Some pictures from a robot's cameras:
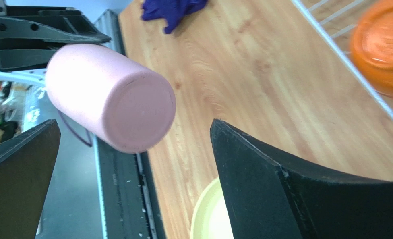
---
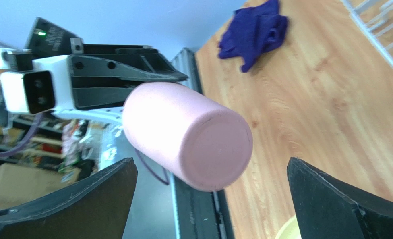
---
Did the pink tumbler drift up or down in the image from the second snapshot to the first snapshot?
Up.
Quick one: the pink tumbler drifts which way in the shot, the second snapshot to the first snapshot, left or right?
Left.
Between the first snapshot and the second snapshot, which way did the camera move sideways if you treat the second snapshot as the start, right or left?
Right.
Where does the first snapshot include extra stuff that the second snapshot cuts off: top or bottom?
Bottom.
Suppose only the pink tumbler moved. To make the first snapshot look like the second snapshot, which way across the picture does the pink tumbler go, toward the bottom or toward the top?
Toward the bottom.
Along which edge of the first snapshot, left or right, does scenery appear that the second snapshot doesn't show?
Right.
